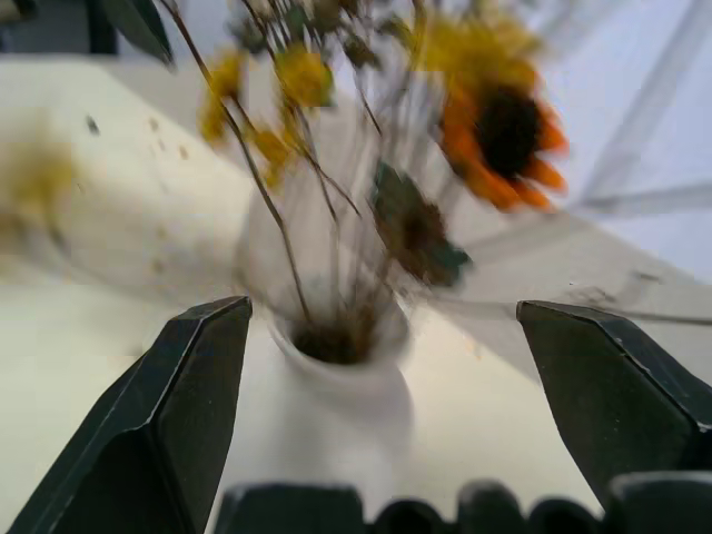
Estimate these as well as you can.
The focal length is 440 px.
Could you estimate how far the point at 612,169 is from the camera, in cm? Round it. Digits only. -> 57
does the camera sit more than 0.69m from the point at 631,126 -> No.
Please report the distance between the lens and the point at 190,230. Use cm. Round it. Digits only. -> 41
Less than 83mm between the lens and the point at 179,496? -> Yes.
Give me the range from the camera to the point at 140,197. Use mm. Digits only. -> 429
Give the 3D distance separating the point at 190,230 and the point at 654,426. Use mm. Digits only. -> 395
